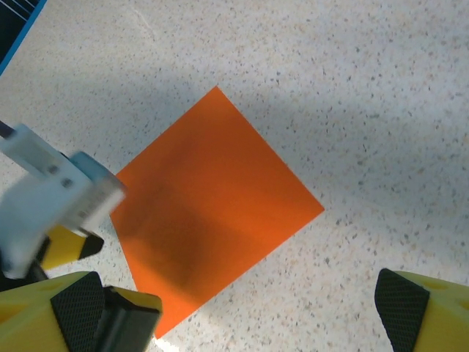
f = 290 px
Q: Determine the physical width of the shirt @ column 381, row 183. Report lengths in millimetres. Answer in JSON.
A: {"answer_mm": null}
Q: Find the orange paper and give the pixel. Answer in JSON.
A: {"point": [213, 205]}
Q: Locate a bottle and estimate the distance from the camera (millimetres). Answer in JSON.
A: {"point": null, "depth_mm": null}
